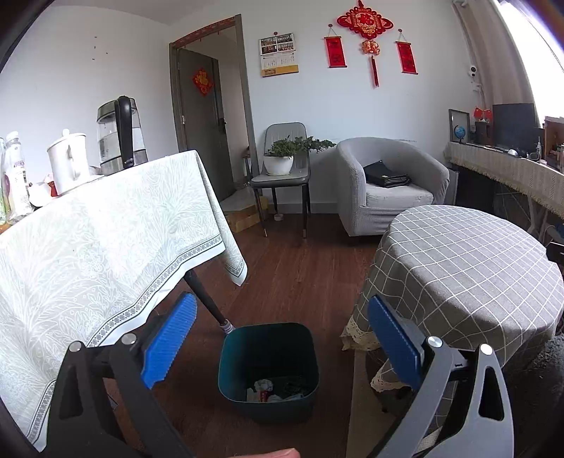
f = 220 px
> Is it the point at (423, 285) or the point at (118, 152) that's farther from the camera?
The point at (118, 152)
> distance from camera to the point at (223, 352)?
0.451 m
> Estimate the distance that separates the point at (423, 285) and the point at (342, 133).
1.626 m
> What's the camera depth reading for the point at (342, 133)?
1.584 m
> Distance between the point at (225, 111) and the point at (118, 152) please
2.611 m
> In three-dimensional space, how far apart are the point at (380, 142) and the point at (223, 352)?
1.703 m
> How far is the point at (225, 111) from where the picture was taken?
2.553 m
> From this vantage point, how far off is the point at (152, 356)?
0.064 m
